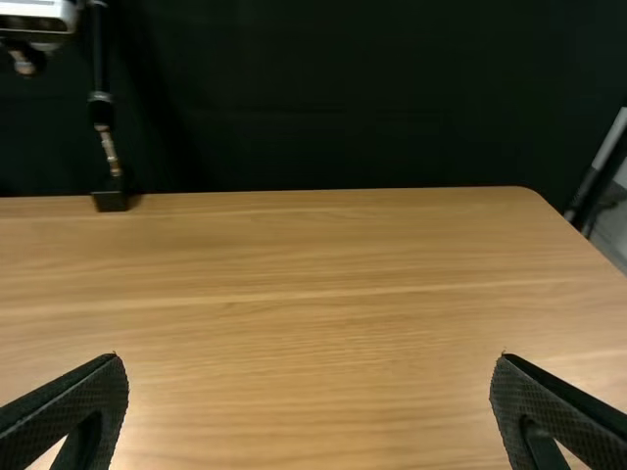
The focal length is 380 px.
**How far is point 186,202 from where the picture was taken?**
Approximately 59.3 centimetres.

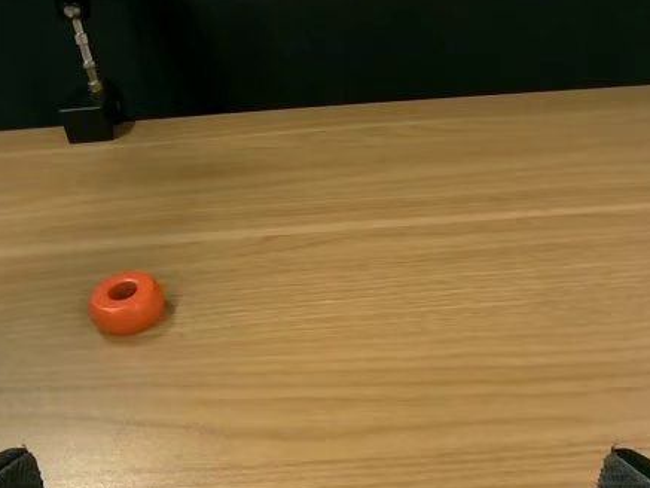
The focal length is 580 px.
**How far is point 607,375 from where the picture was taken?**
Approximately 29.0 centimetres.

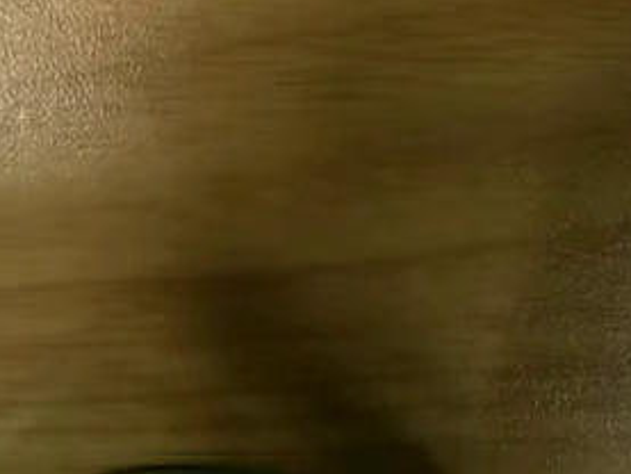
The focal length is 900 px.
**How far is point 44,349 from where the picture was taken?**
Approximately 8.1 centimetres.

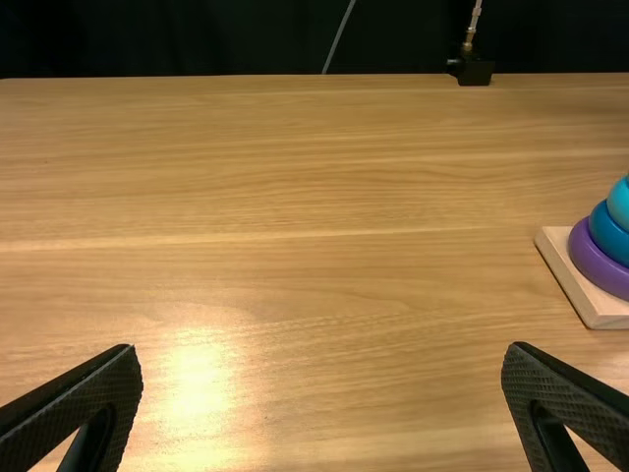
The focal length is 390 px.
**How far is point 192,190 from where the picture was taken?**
Approximately 35.6 centimetres.

